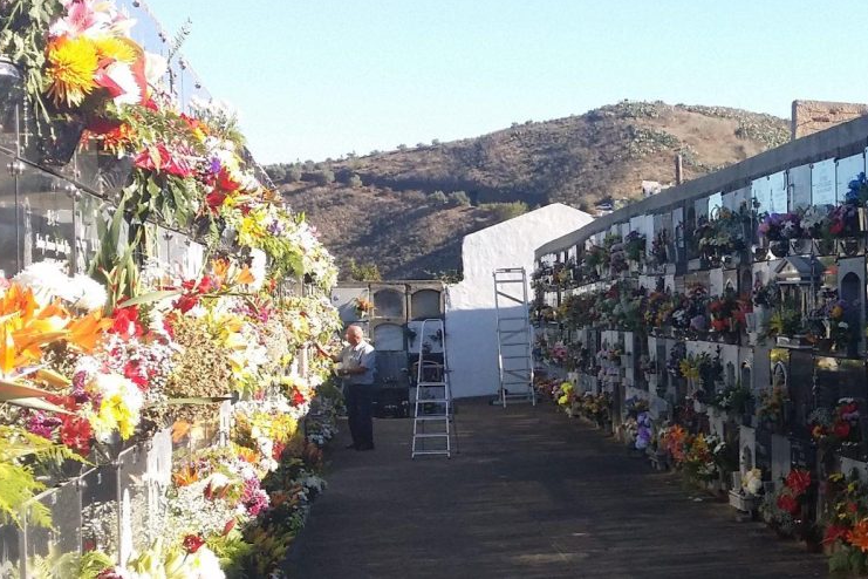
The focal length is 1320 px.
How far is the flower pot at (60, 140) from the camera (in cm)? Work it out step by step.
Edge pixels: (35, 143), (80, 143)
Real size ≈ 16.3 cm
Size in the image = 80 - 35 = 45 px
Distance from the camera = focal length * real size / size in the image = 1320 * 16.3 / 45 = 478.1 cm
